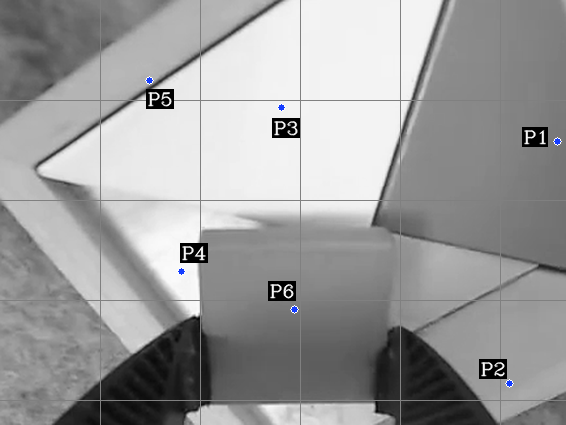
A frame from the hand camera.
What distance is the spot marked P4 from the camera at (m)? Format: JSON {"value_m": 0.133}
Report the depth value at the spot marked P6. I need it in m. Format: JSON {"value_m": 0.112}
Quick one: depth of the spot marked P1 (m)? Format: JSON {"value_m": 0.118}
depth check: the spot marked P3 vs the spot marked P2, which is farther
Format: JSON {"value": "spot marked P2"}
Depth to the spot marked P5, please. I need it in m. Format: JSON {"value_m": 0.112}
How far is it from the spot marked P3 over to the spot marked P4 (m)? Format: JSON {"value_m": 0.045}
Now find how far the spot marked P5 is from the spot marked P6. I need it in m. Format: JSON {"value_m": 0.051}
